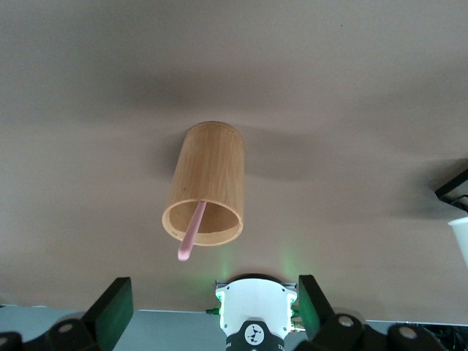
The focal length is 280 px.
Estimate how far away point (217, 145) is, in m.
0.321
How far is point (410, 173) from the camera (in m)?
0.387
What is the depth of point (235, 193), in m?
0.296
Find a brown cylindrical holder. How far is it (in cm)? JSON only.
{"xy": [208, 175], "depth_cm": 28.9}
